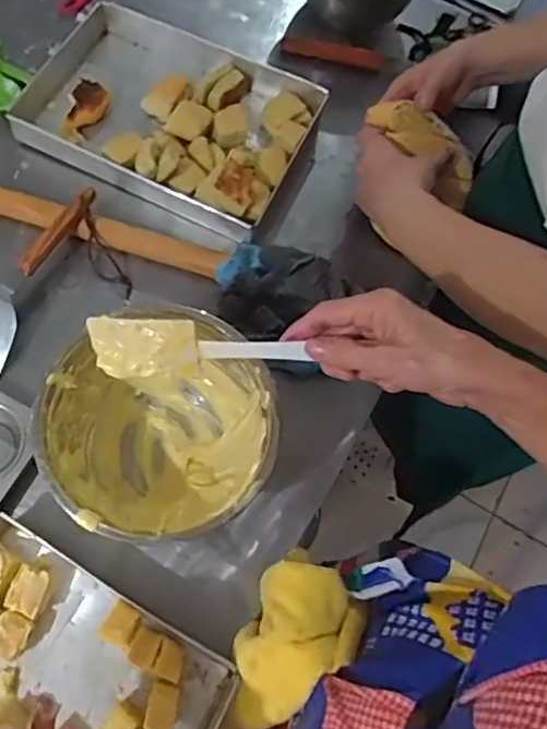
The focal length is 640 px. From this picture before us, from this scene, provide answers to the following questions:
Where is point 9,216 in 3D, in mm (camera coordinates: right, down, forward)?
(-287, -161, 655)

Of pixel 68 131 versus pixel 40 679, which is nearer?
pixel 40 679

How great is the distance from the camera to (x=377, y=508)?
1319mm

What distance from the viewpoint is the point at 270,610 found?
0.473 metres

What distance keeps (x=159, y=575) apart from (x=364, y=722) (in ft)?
0.749

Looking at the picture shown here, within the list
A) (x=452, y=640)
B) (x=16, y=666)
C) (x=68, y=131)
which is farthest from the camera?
(x=68, y=131)

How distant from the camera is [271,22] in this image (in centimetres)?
82.0

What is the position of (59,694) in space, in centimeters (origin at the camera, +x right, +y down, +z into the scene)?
(-17.5, 26.6, 51.6)

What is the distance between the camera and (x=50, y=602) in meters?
0.537

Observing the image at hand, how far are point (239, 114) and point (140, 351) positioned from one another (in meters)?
0.385

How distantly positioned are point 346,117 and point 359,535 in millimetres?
812

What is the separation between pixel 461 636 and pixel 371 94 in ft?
2.140

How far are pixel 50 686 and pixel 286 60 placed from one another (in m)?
0.730

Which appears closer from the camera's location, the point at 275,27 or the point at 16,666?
the point at 16,666

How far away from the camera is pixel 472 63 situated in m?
0.686

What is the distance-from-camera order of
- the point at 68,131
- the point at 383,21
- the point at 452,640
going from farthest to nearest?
the point at 383,21
the point at 68,131
the point at 452,640

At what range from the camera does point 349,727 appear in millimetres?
399

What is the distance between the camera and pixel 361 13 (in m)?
0.766

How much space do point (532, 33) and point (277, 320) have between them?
401 mm

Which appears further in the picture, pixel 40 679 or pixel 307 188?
pixel 307 188

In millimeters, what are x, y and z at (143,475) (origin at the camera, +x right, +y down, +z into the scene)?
(-121, 101, 583)

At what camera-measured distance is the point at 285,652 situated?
1.502ft

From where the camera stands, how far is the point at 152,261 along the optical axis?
66.4 centimetres
